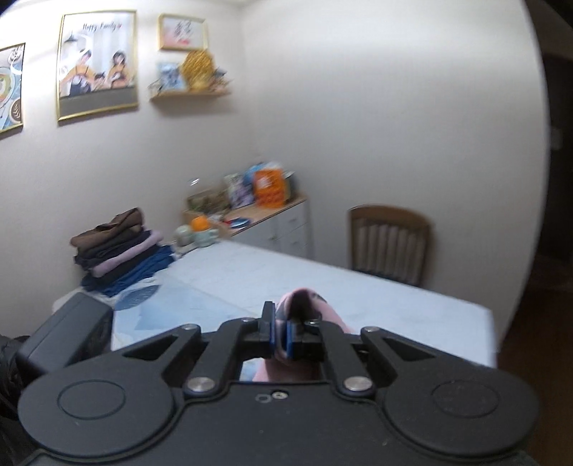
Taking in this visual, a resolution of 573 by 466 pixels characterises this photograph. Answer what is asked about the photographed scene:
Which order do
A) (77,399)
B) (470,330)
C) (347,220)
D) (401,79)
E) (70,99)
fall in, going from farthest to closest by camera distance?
(347,220) > (401,79) > (70,99) > (470,330) > (77,399)

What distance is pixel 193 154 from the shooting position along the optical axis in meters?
1.170

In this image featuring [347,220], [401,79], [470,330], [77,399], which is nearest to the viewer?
[77,399]

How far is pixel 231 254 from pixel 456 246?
0.978m

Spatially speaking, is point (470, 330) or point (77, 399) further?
point (470, 330)

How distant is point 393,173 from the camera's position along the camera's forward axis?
109.9cm

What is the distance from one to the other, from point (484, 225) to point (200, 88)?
1.387m

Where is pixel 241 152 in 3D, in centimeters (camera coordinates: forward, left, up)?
(141.6, 20.5, 51.3)

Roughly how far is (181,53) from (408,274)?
151.1cm

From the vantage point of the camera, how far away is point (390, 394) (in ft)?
0.167

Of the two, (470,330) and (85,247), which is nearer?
(470,330)

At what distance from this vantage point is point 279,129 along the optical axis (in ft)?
4.478

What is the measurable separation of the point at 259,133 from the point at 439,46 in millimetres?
1066

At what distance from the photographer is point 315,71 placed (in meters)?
1.096

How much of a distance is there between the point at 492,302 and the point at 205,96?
5.763ft

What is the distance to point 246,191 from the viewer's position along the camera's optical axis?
1.431 meters

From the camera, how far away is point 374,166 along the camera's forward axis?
3.743ft

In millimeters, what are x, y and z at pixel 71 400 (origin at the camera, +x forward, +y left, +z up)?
(41, 48, -36)

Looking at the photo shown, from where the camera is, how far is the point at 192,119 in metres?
1.121

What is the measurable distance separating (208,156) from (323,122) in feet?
1.916

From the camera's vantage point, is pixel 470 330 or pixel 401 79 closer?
pixel 470 330

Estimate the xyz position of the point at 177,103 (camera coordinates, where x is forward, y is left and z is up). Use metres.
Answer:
(1.039, 0.458, 0.647)

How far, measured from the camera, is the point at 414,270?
1.164m
